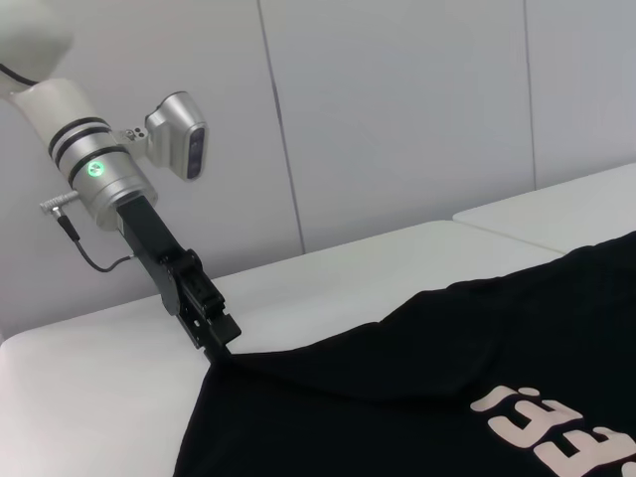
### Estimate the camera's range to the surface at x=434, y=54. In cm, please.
87.4 centimetres

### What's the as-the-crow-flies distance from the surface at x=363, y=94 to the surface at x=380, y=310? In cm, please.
38.2 centimetres

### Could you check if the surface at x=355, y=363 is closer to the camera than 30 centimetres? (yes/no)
no

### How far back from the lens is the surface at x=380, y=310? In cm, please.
59.7 centimetres

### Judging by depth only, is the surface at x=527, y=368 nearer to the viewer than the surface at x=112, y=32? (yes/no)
yes

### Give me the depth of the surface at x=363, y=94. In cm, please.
86.0 centimetres

